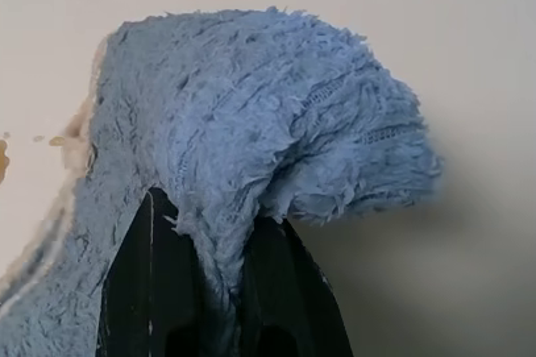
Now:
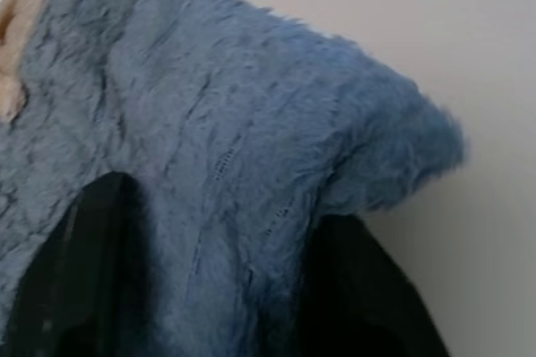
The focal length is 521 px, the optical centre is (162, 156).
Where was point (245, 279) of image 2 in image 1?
moved
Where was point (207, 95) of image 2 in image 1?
moved
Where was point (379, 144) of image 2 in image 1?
moved
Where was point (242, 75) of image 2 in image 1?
moved
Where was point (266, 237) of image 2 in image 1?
moved
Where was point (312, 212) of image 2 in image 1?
on the gripper
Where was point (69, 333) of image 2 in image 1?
on the gripper
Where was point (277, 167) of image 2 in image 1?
moved
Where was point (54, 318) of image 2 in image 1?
on the gripper
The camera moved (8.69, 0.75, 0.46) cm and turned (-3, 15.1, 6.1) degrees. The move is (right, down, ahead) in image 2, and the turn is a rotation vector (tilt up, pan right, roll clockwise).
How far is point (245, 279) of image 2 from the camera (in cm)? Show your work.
Same point in image 1: it moved, so can't triangulate
Depth by eye ~ 9.7 cm
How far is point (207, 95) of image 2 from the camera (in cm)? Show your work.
Same point in image 1: it moved, so can't triangulate
Depth by eye ~ 10.8 cm
